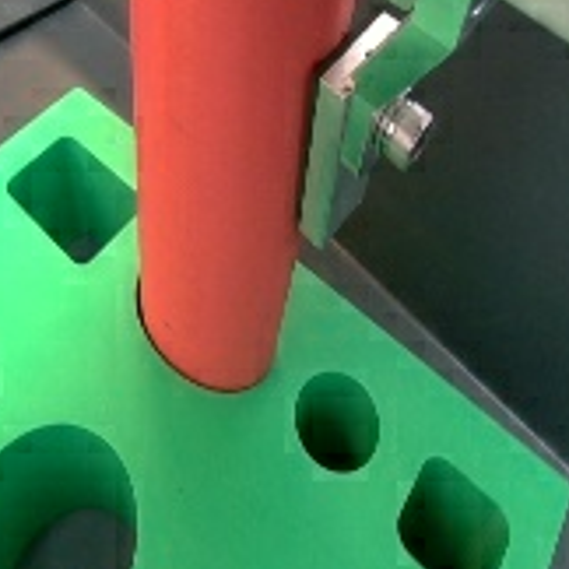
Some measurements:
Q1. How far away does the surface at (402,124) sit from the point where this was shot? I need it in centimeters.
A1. Looking through the camera, the surface at (402,124) is about 11.3 cm away.

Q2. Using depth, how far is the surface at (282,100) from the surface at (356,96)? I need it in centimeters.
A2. From the surface at (282,100) to the surface at (356,96) it is 1.6 cm.

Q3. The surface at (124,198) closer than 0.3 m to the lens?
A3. yes

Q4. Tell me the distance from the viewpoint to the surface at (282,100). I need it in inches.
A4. The distance from the camera to the surface at (282,100) is 4.7 in.

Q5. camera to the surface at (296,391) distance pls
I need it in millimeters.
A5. The surface at (296,391) sits 185 mm from the camera.

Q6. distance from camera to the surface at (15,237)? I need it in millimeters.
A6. From where the picture was taken, the surface at (15,237) is about 203 mm away.

